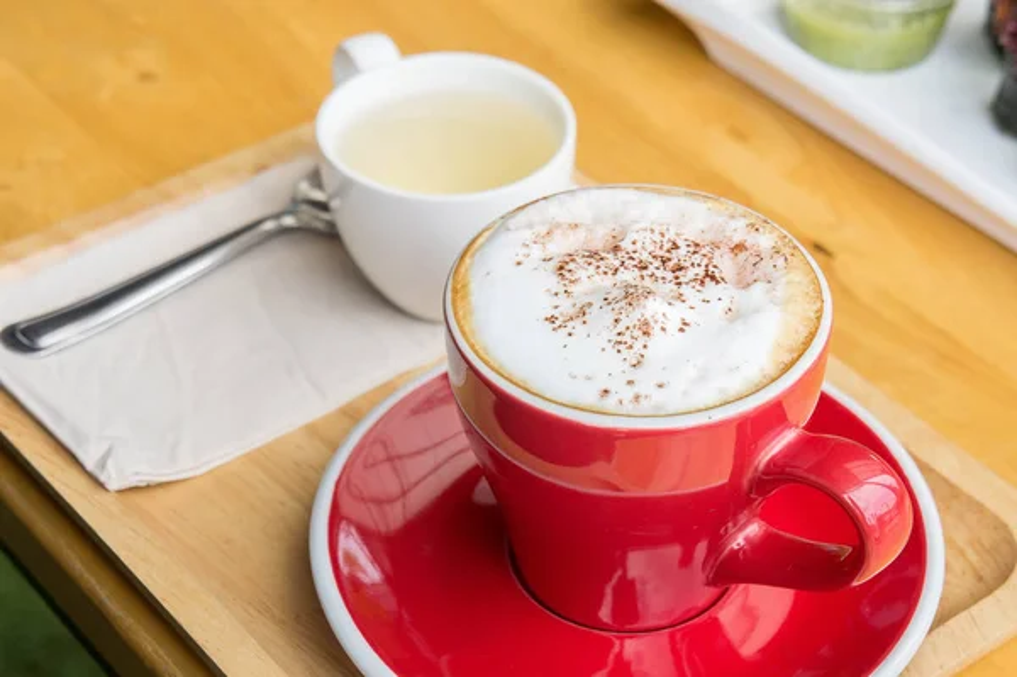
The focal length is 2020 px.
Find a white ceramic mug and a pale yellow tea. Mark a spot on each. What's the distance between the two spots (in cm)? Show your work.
White ceramic mug: pixel (407, 218), depth ≈ 59.0 cm
Pale yellow tea: pixel (450, 143), depth ≈ 63.9 cm
Gap in the image plane ≈ 2.9 cm
Depth gap = 63.9 - 59.0 = 4.9 cm
Distance = √(gap in the image plane² + depth gap²) = √(2.9² + 4.9²) = 5.7 cm
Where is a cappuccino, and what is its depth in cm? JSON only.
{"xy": [638, 299], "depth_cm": 47.4}
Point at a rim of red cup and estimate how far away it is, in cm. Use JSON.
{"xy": [643, 418], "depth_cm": 45.3}
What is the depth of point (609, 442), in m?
0.45
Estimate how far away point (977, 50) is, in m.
0.77
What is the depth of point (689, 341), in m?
0.47
